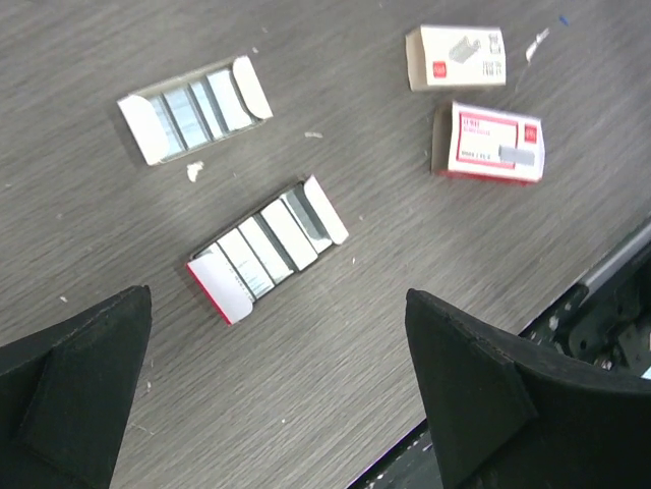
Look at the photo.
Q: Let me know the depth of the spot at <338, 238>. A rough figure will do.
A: About 0.22 meters from the camera.
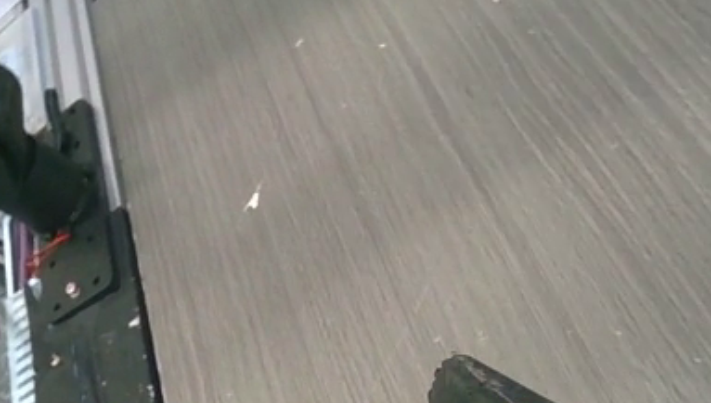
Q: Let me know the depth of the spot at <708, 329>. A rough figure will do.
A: About 0.36 meters from the camera.
